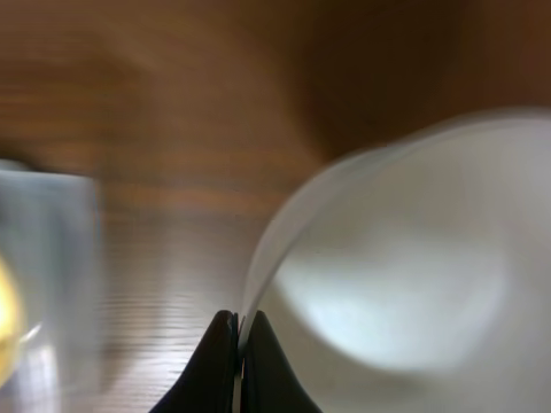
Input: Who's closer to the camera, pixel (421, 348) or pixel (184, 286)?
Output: pixel (421, 348)
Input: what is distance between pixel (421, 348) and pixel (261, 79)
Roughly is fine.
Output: 175 mm
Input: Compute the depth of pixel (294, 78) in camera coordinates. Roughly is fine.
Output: 237 mm
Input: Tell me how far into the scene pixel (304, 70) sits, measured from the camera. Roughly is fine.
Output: 237 mm
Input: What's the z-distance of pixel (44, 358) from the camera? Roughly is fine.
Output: 248 mm
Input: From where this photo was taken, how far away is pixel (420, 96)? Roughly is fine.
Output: 245 mm
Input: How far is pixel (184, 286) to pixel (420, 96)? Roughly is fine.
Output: 197 mm
